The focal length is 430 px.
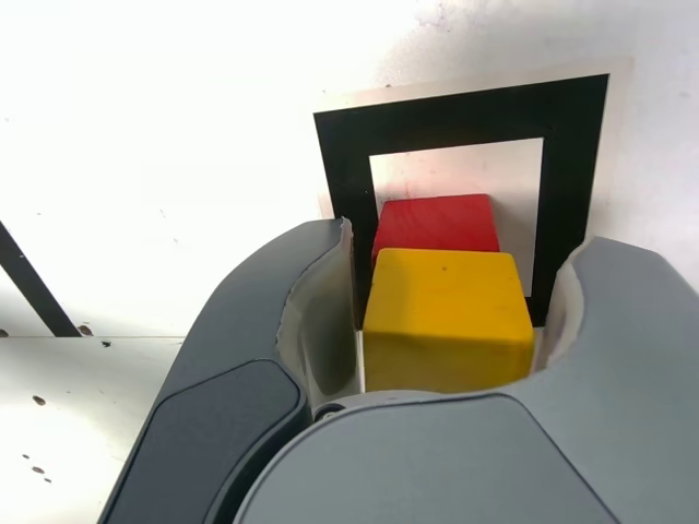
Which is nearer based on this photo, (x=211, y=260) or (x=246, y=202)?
(x=246, y=202)

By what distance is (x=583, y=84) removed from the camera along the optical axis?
135 mm

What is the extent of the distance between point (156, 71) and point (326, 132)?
66mm

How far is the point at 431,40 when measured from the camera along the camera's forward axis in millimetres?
136

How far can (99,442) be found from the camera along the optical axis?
0.324 meters

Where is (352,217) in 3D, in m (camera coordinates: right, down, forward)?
(0.002, -0.019, 0.176)

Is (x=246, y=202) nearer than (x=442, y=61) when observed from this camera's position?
No

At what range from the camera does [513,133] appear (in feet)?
0.483

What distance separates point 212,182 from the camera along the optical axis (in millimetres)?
178

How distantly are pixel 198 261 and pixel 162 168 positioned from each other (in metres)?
0.047

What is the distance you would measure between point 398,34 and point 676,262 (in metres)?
0.137

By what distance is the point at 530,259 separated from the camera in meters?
0.174

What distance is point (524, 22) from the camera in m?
0.128

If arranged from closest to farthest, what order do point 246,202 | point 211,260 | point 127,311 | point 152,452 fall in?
point 152,452
point 246,202
point 211,260
point 127,311

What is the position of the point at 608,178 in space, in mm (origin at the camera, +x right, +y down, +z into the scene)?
(94, -30, 151)

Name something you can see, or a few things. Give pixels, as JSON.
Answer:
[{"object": "cubes", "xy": [448, 311]}]

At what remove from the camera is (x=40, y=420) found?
319 millimetres

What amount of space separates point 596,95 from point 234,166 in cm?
13.2
